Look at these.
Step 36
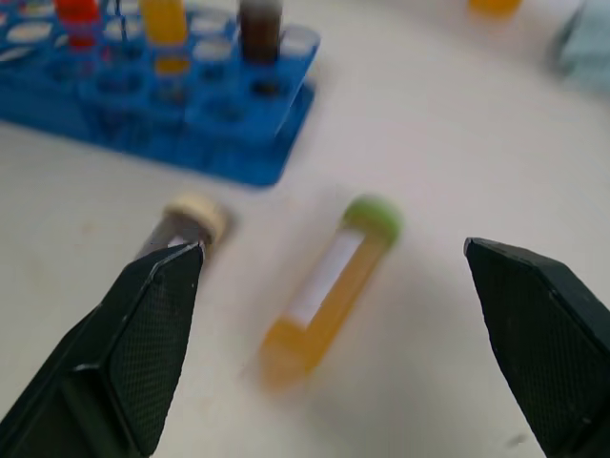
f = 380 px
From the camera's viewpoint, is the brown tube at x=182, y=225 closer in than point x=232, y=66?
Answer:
yes
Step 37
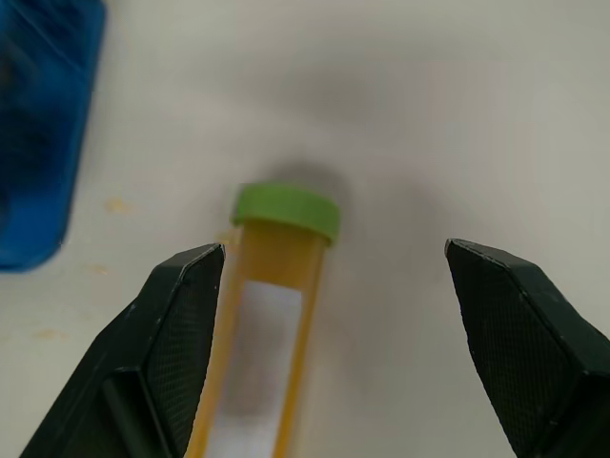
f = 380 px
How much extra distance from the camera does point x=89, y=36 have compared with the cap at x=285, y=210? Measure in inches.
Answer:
~1.4 inches
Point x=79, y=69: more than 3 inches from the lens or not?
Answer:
yes
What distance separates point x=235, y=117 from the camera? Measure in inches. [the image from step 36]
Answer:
~9.2 inches
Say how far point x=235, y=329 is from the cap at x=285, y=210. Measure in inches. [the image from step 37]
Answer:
~1.6 inches
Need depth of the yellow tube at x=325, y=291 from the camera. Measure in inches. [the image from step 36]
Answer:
~7.5 inches
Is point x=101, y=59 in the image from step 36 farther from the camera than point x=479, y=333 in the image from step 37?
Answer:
yes
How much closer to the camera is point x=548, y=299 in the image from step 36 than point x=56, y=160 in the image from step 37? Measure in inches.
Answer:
3.0 inches
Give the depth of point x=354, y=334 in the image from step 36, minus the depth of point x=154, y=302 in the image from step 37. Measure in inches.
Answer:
5.0 inches
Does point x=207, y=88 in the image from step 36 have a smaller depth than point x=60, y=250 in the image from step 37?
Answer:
no
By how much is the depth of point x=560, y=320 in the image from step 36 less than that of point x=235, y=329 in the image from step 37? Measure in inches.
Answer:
2.0 inches
